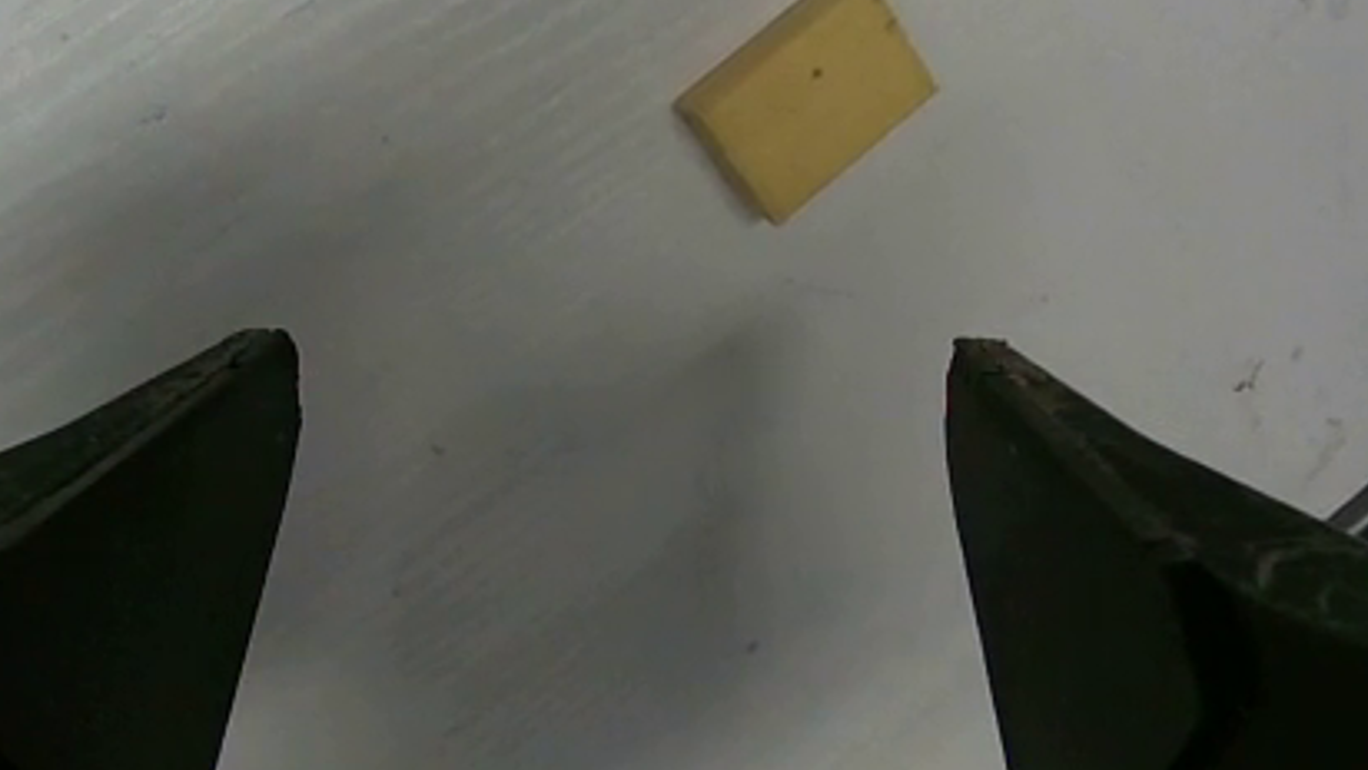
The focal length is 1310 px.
**The small tan eraser — how wide is it in reality (centimeters)?**
That'd be about 2.3 cm.

**Can u tell how long the small tan eraser is
[centimeters]**
My estimate is 3.4 cm.

**Need depth of the small tan eraser from the camera. [centimeters]**
Roughly 18.7 cm.

